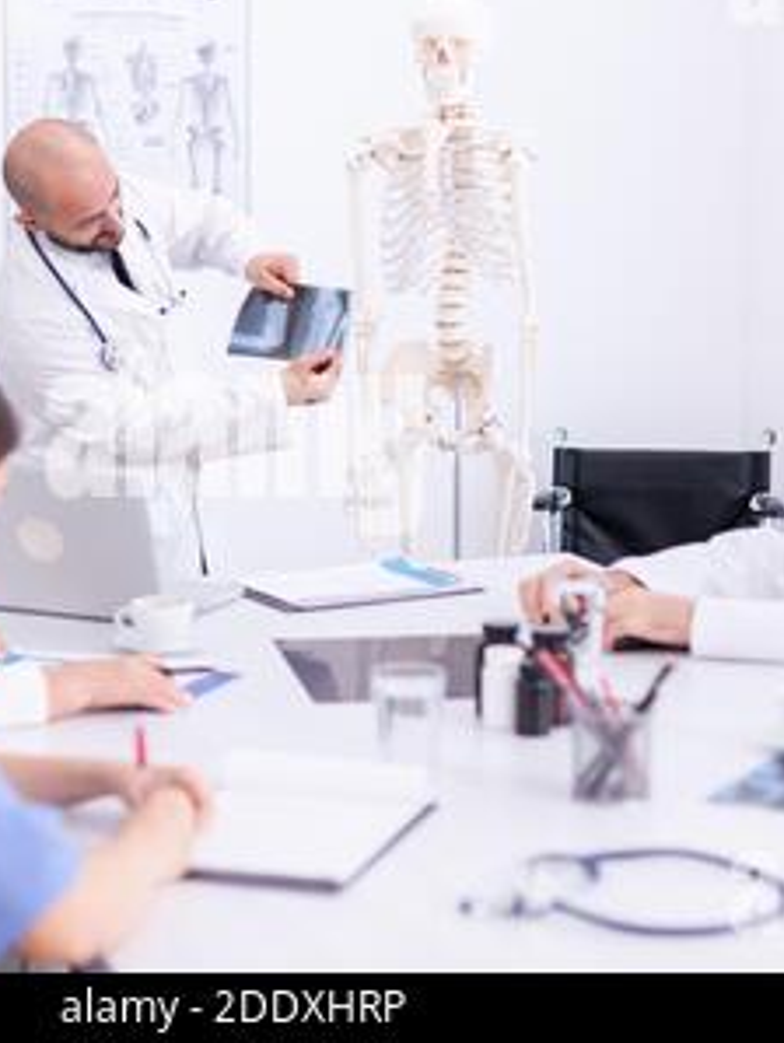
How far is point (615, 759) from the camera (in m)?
1.854
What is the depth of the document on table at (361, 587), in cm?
284.2
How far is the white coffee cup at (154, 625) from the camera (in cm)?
246.7
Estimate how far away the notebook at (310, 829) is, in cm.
177.2
